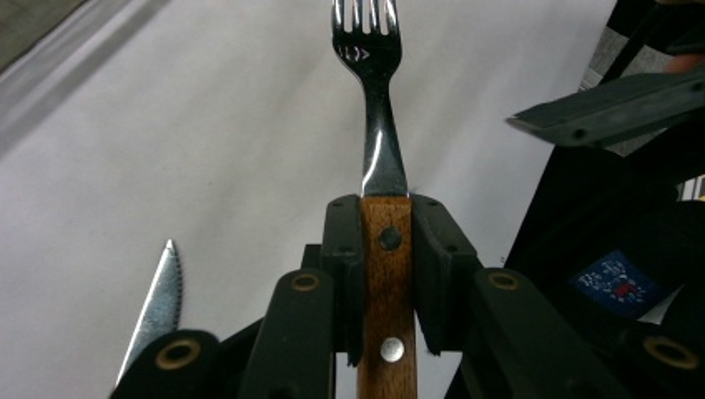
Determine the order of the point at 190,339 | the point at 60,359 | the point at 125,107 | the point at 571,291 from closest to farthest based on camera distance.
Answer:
1. the point at 190,339
2. the point at 60,359
3. the point at 125,107
4. the point at 571,291

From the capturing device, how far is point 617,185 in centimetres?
28.0

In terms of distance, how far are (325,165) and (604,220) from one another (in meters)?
0.227

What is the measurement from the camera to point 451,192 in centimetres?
19.1

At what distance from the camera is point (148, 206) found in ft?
0.513

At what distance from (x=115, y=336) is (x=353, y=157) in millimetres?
128

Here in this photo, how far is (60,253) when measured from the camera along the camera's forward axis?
14.5 cm

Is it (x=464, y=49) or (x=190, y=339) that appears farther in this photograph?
(x=464, y=49)

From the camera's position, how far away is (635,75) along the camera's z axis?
0.100 metres

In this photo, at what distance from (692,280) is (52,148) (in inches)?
14.77

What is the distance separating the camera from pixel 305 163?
6.97 inches

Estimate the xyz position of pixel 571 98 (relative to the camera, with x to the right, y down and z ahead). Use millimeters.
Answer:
(58, -27, 96)

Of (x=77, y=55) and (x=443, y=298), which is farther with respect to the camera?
(x=77, y=55)

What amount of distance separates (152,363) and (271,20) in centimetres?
18.4

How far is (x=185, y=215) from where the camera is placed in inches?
6.25

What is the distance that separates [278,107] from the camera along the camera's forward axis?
0.181 m

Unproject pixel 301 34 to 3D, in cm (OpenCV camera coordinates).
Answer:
(-2.7, -9.0, 19.5)

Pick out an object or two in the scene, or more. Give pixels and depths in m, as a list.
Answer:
- wooden-handled steel fork (376, 107): 0.100 m
